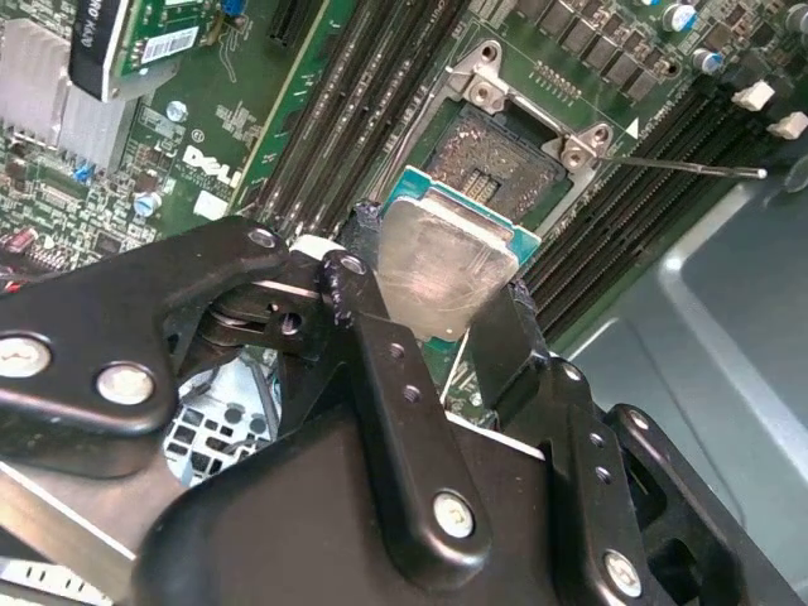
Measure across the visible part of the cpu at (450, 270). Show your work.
Actual span: about 3.9 cm
Opposite edges: (379, 230), (491, 294)
Apparent span = sqrt((491 - 379)^2 + (294 - 230)^2) = 129 px
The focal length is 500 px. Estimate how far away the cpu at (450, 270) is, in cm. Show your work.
Distance from the camera = focal length * actual span / apparent span = 500 * 3.9 / 129 = 15.1 cm
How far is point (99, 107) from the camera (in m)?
0.19
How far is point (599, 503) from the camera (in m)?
0.08
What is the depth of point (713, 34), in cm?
17.7
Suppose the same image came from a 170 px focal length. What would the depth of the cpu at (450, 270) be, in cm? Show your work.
Distance from the camera = focal length * actual span / apparent span = 170 * 3.9 / 129 = 5.1 cm
